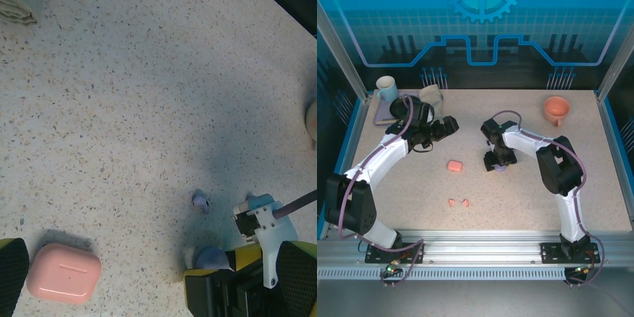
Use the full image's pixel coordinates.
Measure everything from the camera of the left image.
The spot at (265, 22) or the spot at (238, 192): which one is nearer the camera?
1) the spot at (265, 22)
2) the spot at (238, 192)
2) the spot at (238, 192)
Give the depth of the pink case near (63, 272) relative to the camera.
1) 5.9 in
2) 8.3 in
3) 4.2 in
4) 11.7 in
2) 8.3 in
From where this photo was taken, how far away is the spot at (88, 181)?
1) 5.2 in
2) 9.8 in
2) 9.8 in
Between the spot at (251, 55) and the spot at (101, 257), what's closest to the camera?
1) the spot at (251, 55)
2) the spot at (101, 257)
2) the spot at (101, 257)
